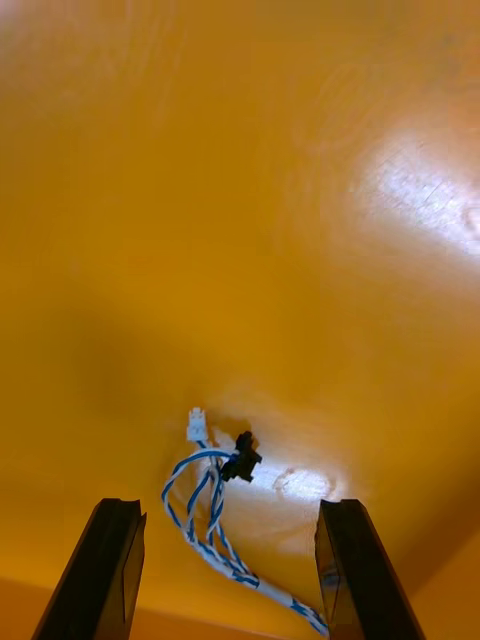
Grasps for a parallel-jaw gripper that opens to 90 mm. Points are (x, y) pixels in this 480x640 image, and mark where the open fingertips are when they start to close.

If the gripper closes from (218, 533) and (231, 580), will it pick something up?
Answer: No

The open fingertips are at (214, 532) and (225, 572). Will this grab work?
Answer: No

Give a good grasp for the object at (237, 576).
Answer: [[197, 574], [254, 541]]

